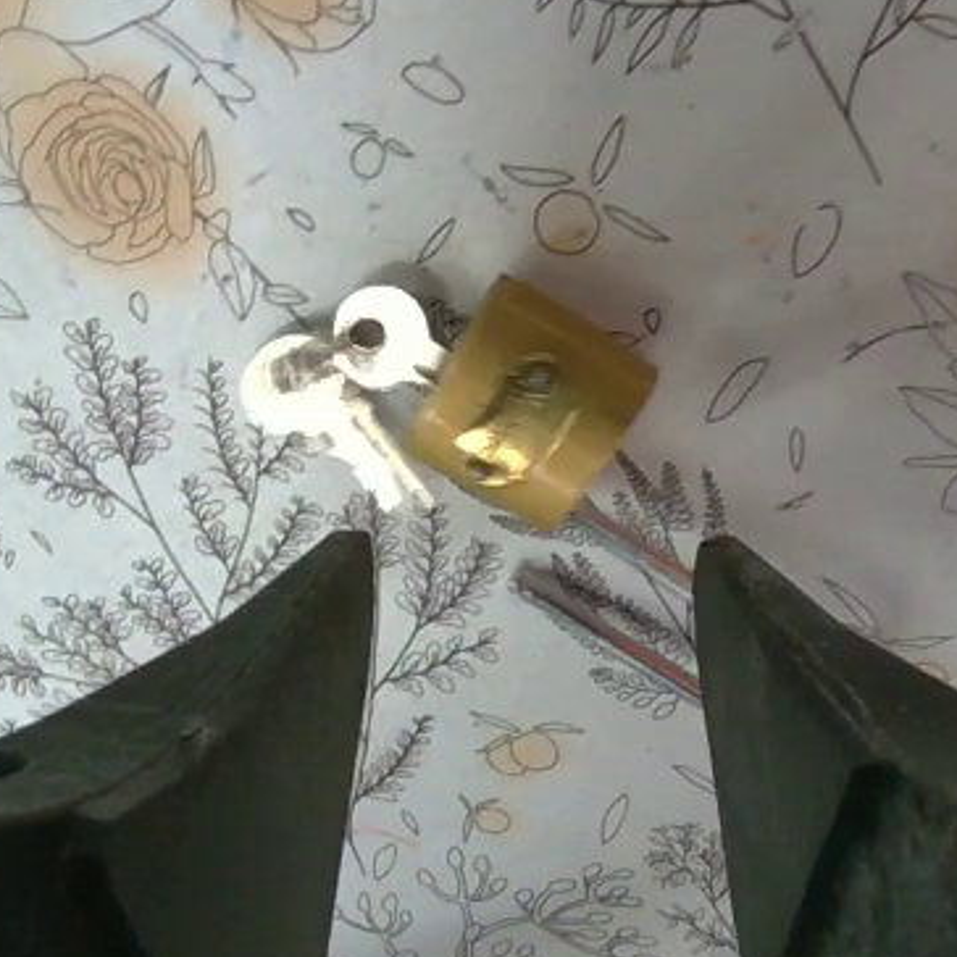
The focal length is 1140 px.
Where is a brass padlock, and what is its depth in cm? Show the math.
Location: (540, 393)
Endpoints: (475, 496), (583, 318)
Apparent size = sqrt((583 - 475)**2 + (496 - 318)**2) = 208 px
Actual size ~ 2.8 cm
Depth = focal length * actual size / apparent size = 1140 * 2.8 / 208 = 15.3 cm
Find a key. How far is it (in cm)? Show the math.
Location: (308, 403)
Endpoints: (266, 348), (381, 508)
Apparent size = sqrt((381 - 266)**2 + (508 - 348)**2) = 197 px
Actual size ~ 3.1 cm
Depth = focal length * actual size / apparent size = 1140 * 3.1 / 197 = 17.9 cm
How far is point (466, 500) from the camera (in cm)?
18.0
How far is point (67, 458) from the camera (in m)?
0.184
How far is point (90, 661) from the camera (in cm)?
20.5
